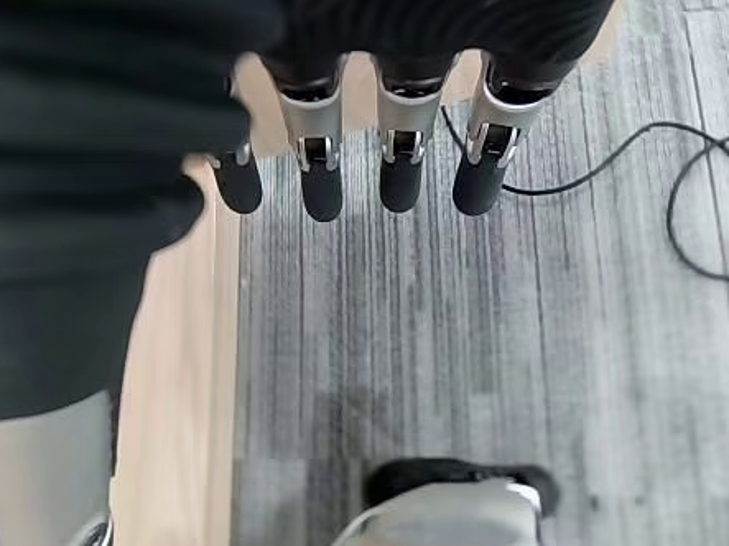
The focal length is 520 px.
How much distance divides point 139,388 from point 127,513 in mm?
127

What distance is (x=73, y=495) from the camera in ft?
0.179

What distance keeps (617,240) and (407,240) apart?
21.6 cm

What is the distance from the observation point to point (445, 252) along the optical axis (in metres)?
0.605

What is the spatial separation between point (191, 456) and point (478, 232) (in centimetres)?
39.3

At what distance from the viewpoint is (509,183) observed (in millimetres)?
621

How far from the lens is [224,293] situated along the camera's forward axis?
22.43 inches

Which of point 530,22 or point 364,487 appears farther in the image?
point 364,487

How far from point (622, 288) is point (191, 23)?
1.972 ft

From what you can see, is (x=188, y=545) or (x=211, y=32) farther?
(x=188, y=545)

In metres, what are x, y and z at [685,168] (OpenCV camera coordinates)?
(0.331, -0.106, 0.608)

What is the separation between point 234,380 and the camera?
56.8 cm

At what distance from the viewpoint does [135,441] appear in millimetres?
502

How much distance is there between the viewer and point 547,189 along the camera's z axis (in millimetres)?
614

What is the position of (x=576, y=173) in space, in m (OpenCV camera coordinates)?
(0.227, -0.106, 0.618)

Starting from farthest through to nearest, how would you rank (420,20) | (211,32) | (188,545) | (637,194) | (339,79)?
(637,194), (188,545), (339,79), (420,20), (211,32)

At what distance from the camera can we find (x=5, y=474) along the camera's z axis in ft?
0.157
